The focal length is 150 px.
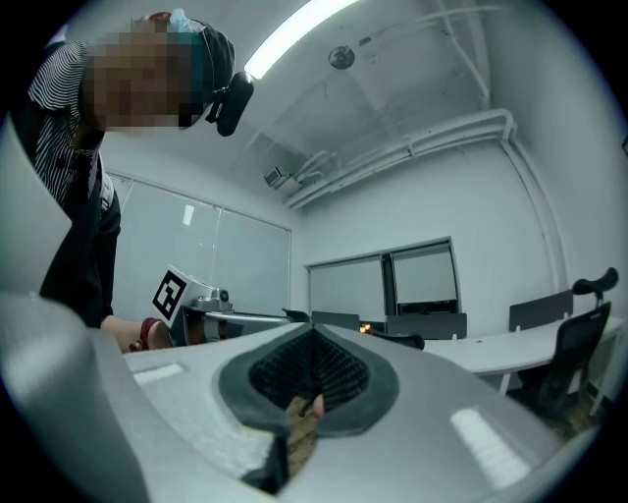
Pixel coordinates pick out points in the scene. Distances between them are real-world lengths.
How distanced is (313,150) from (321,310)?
286.6 centimetres

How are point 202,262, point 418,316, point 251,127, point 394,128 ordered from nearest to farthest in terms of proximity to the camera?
1. point 418,316
2. point 202,262
3. point 394,128
4. point 251,127

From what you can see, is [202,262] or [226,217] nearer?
[202,262]

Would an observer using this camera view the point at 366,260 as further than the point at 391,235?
Yes

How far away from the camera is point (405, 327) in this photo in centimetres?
131.7

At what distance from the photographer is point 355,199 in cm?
215.2

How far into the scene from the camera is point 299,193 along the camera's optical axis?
2356 millimetres

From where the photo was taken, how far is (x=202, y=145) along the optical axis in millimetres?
1595

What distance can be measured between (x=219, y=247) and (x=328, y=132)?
2408 millimetres

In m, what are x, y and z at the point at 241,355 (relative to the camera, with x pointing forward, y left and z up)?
(0.063, 0.038, -0.055)

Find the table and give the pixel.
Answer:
(509, 349)

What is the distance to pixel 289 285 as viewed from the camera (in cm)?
237.2

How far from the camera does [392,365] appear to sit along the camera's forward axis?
0.059m

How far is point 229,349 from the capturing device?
6.5cm

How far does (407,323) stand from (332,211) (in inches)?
76.33

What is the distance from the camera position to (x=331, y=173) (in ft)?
6.417

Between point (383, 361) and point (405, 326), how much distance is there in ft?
5.699

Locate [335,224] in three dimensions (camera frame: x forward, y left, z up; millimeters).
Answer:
(2340, -333, 409)
